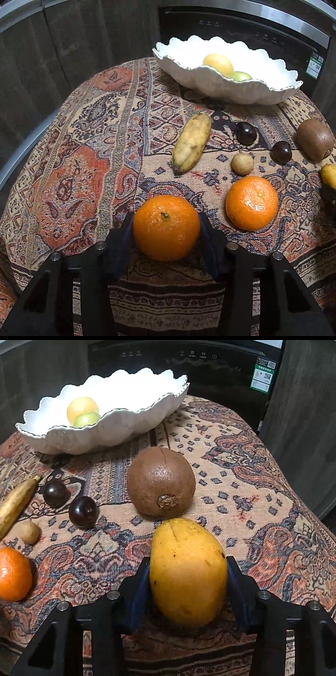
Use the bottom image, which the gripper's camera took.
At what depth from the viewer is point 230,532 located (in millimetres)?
144

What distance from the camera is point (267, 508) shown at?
0.517 ft

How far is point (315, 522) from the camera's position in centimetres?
17.4

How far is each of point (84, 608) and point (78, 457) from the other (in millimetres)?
209

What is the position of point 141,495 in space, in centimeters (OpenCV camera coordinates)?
(-2.0, -0.9, 13.1)

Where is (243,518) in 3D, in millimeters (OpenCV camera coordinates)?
(68, 9, 152)

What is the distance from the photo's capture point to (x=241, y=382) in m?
0.319

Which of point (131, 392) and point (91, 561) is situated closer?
point (91, 561)

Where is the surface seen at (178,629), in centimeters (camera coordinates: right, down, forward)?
(0.5, 8.1, 9.9)

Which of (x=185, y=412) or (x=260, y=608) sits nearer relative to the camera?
(x=260, y=608)

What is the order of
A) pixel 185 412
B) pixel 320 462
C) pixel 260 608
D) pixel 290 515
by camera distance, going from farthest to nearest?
pixel 320 462, pixel 185 412, pixel 290 515, pixel 260 608

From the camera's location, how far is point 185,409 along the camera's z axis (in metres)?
0.303

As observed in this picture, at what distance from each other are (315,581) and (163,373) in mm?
401

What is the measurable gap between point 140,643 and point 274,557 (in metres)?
0.124

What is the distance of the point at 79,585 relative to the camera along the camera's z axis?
0.118 meters

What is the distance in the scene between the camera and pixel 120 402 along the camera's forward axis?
12.09 inches

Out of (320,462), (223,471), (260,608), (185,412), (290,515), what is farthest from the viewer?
(320,462)

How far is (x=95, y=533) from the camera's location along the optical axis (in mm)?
147

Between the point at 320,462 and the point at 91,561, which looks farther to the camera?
the point at 320,462

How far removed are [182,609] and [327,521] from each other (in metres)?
0.625

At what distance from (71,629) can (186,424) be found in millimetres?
288

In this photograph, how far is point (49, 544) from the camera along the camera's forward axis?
0.458 feet

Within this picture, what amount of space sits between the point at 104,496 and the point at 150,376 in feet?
0.931
